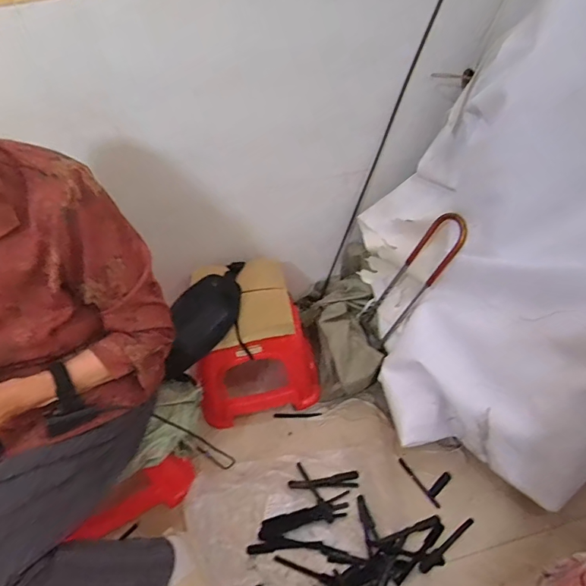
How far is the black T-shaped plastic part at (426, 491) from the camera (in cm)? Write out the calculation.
Edge pixels: (398, 459), (451, 479)
True span: about 12.6 cm
Span in the image = sqrt((451 - 398)^2 + (479 - 459)^2) = 57 px
Focal length: about 440 px
Depth = focal length * true span / span in the image = 440 * 12.6 / 57 = 97.3 cm
